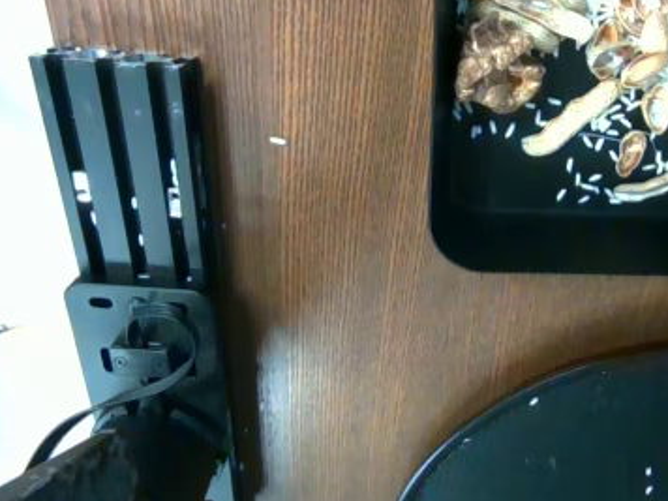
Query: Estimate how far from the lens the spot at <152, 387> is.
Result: 32.9 centimetres
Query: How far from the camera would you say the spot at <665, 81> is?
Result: 23.8 centimetres
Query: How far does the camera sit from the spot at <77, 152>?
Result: 27.9 centimetres
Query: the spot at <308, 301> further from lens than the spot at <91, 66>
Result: yes
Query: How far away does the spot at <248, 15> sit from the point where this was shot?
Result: 25.5 centimetres
